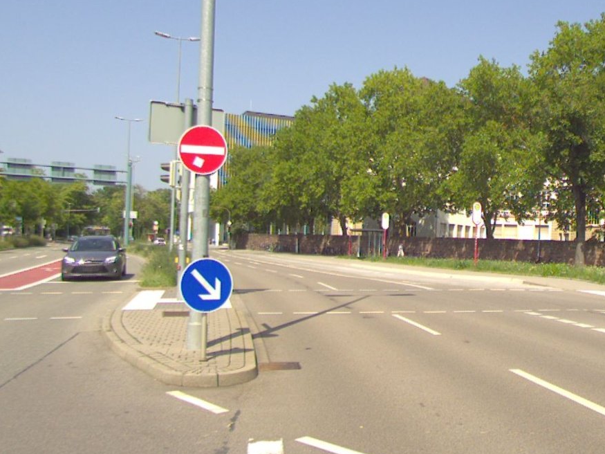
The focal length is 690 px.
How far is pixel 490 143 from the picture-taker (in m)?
50.9

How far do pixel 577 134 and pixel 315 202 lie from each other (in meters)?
40.9

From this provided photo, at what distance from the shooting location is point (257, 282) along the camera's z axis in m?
21.9

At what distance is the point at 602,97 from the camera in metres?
35.0

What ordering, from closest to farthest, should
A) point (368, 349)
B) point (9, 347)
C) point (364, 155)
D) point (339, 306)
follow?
1. point (368, 349)
2. point (9, 347)
3. point (339, 306)
4. point (364, 155)

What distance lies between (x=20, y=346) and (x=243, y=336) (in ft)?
9.68

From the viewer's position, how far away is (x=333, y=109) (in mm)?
74979

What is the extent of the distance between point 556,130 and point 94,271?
20870 mm

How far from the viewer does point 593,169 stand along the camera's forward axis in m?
32.0

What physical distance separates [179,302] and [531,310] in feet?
28.5

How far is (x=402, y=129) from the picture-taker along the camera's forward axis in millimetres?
58491

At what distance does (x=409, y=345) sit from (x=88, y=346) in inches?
171

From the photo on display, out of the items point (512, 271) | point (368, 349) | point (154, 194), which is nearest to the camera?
point (154, 194)

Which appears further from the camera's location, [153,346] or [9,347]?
[9,347]

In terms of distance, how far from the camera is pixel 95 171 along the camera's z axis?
64377 millimetres

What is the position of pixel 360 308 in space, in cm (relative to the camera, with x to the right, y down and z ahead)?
(127, 167, 1461)

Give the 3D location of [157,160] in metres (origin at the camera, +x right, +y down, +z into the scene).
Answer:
(-1.66, -0.76, 8.59)

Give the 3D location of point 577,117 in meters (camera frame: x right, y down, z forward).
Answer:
(13.00, -5.03, 30.92)

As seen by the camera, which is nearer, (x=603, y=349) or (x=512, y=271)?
(x=603, y=349)

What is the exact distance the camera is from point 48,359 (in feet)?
29.2

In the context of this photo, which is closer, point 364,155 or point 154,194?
point 154,194

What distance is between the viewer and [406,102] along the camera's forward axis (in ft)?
212

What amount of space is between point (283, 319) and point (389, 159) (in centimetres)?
4682
